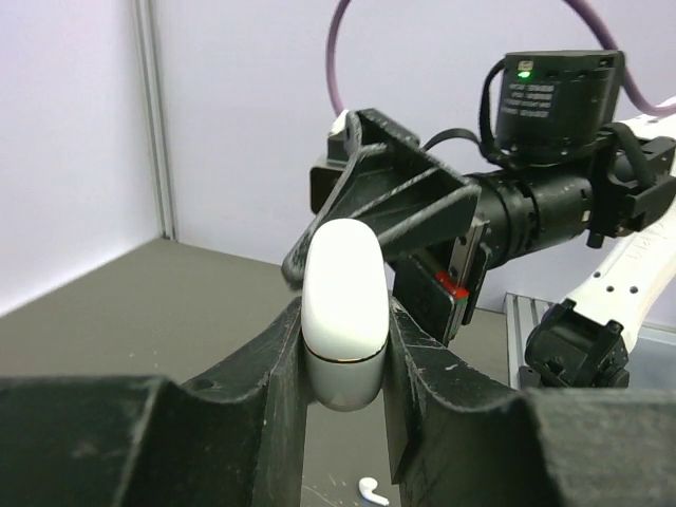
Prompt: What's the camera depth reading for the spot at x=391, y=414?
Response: 10.2 centimeters

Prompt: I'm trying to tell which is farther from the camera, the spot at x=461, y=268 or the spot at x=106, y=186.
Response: the spot at x=106, y=186

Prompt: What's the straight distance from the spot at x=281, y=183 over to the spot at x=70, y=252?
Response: 39.5 centimeters

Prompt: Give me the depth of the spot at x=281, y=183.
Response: 80.5 centimeters

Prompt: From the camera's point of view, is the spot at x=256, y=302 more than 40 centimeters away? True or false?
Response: true

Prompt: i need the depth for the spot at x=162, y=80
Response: 80.4 centimeters

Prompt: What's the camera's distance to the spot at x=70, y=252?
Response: 72.0 centimeters

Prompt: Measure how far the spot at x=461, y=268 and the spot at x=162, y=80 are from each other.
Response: 81.2 centimeters

